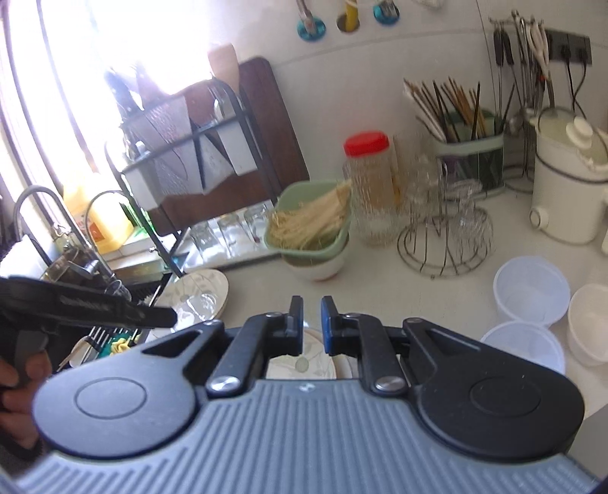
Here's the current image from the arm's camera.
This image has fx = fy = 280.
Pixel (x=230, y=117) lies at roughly 41.5 cm from the camera.
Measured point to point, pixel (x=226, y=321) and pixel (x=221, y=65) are 45.1 cm apart.
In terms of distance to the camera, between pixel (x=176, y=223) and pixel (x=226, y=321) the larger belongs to pixel (x=176, y=223).
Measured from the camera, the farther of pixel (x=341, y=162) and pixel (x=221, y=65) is pixel (x=341, y=162).
